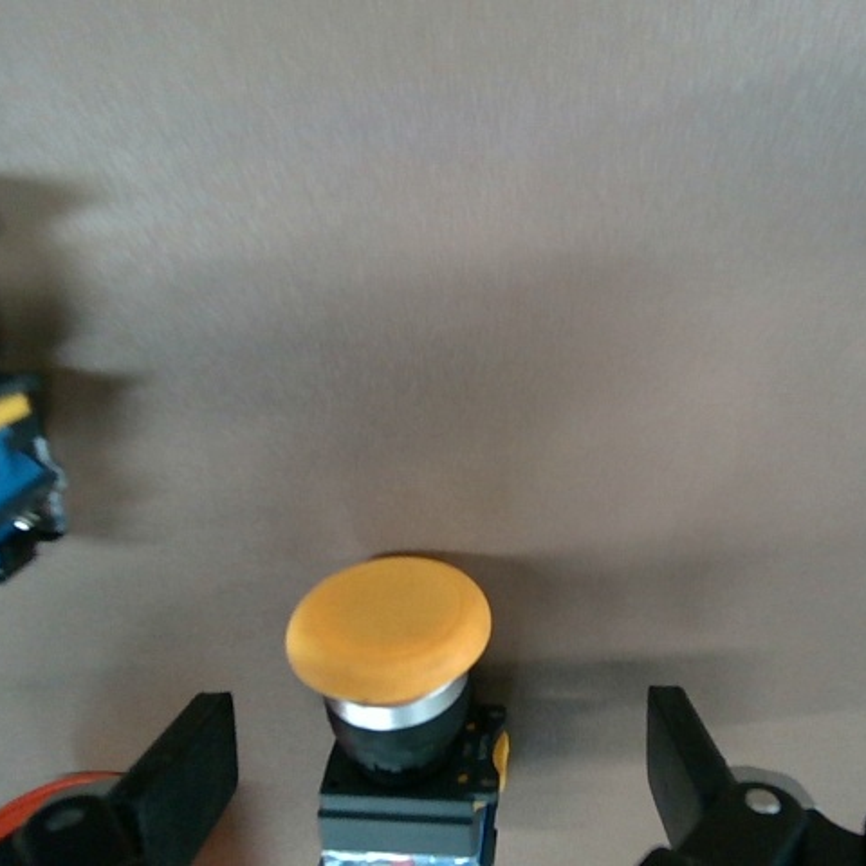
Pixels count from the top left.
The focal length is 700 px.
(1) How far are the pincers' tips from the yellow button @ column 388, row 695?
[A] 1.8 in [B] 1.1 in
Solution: A
